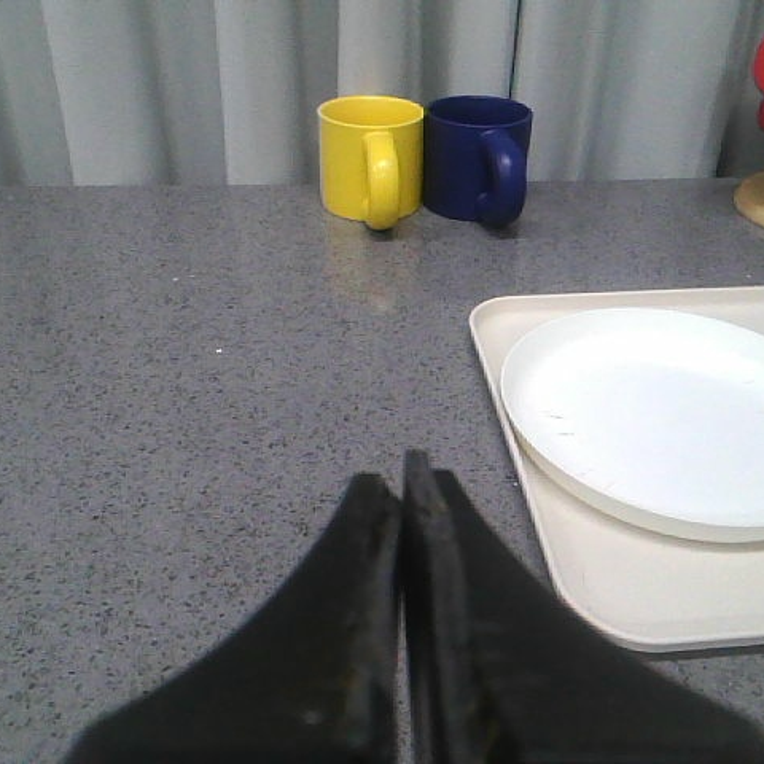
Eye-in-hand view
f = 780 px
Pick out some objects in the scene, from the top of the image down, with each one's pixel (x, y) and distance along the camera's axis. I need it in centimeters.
- dark blue mug: [475, 147]; 60.7 cm
- yellow mug: [371, 152]; 59.2 cm

